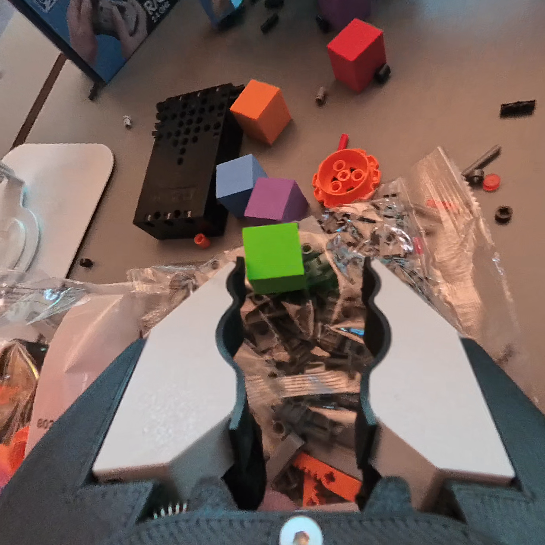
At what distance from the camera does the black perforated block near (185, 162) appear? Tell me briefly.

It's about 0.244 meters away.

Please estimate how far point (110, 261) lies from the orange wheel hub near (344, 178). Tell me briefly.

0.185 meters

please estimate depth for point (55, 333)
Tell me briefly.

About 0.238 meters from the camera.

For point (331, 373) and the orange wheel hub near (344, 178), whose distance to the camera is larger? Tell me briefly.

The orange wheel hub near (344, 178) is farther.

The green cube near (273, 256) and point (534, 154): how much farther off is the second one? Tell me briefly.

Close to 0.027 meters.

Which is closer: point (110, 261), point (137, 280)? Tell me briefly.

Point (137, 280) sits closer.

Which is nearest the camera out of point (266, 356) and point (533, 8)? Tell me briefly.

Point (266, 356) is closest.

Between point (533, 8) and the green cube near (273, 256), how far is it? Tell me briefly.

That's roughly 0.219 meters.

